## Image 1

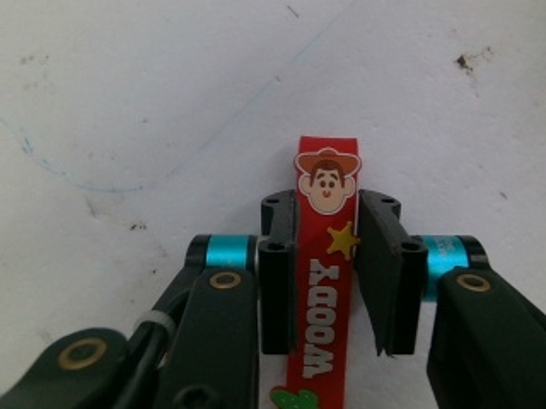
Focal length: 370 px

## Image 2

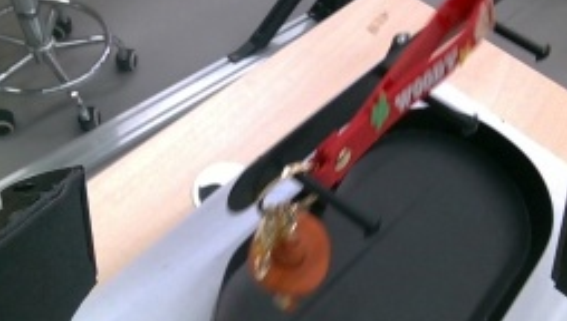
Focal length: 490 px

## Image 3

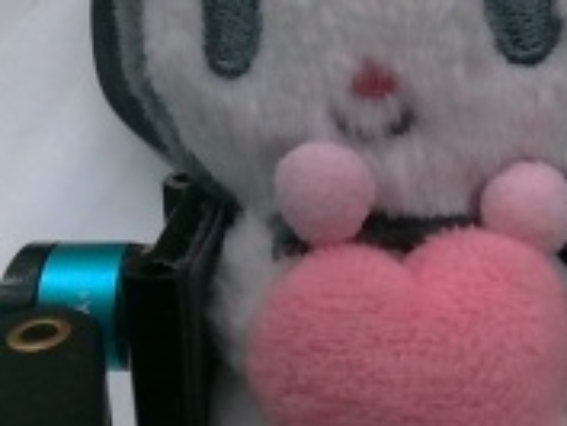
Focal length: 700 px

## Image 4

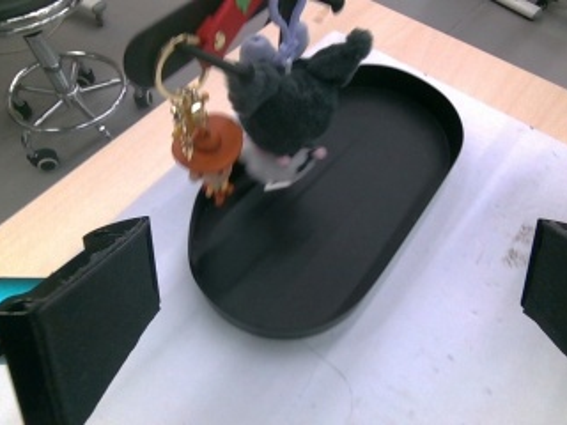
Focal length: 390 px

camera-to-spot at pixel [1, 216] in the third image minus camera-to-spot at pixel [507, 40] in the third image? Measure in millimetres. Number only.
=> 238
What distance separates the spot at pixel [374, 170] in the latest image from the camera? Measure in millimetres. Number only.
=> 358
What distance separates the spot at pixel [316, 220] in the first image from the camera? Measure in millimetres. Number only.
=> 85
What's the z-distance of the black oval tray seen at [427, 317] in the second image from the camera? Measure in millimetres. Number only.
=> 335
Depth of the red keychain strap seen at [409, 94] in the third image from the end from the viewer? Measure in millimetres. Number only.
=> 184
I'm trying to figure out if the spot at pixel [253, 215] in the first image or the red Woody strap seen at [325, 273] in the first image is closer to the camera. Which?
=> red Woody strap seen at [325, 273] in the first image
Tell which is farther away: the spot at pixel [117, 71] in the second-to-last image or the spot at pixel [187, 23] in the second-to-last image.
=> spot at pixel [117, 71] in the second-to-last image
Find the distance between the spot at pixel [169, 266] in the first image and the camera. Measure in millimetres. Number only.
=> 112
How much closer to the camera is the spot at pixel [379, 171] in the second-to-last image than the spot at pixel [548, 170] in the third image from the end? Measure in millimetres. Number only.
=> 359
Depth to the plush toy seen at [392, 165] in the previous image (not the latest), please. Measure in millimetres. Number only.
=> 67
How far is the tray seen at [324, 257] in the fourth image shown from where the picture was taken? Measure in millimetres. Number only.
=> 311
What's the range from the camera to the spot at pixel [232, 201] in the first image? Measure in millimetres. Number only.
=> 113
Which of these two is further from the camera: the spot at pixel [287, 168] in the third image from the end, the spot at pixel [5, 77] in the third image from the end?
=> spot at pixel [5, 77] in the third image from the end
